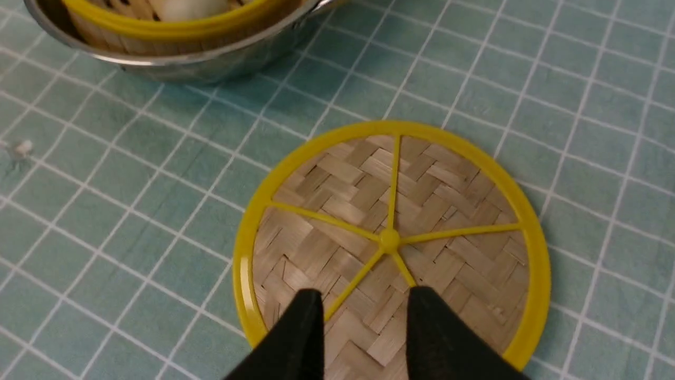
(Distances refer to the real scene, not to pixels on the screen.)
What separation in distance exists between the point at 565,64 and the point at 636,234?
13.3cm

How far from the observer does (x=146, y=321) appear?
301 mm

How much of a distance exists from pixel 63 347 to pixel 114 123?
0.507 ft

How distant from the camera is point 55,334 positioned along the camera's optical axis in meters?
0.300

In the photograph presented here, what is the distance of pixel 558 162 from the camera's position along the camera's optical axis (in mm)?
329

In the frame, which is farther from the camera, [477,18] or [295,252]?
[477,18]

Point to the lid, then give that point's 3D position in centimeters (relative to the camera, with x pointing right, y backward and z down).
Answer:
[338,200], at (0.1, -30.4, 0.4)

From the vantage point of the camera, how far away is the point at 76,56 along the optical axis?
36.5 cm

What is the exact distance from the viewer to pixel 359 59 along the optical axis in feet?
1.184

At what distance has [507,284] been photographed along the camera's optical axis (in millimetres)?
288

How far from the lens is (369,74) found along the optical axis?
1.169 ft

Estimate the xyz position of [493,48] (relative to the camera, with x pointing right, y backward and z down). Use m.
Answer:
(0.119, -0.363, -0.111)

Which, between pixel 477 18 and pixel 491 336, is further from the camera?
pixel 477 18

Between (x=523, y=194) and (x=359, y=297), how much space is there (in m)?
0.124

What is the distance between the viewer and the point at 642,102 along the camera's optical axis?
0.344 m

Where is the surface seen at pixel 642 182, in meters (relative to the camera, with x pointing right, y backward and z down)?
(0.205, -0.322, -0.008)
